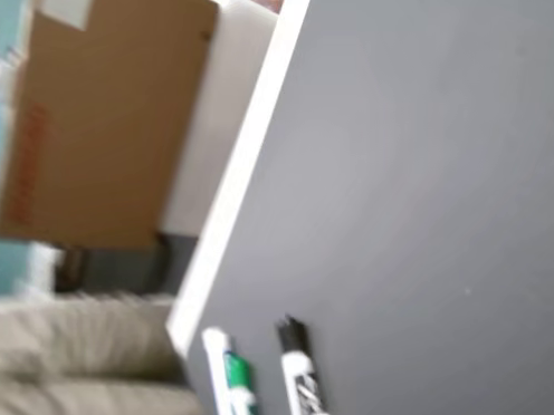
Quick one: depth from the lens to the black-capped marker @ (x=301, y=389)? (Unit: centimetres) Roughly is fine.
That's 22 cm.

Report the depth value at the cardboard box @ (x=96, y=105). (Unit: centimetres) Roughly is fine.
About 49 cm from the camera.

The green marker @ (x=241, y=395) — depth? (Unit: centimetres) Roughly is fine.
27 cm or so.

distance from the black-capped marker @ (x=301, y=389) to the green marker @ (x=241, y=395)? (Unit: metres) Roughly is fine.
Somewhere around 0.07 m.

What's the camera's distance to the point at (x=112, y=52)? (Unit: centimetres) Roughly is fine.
About 48 cm from the camera.

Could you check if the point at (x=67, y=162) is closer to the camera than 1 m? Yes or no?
Yes

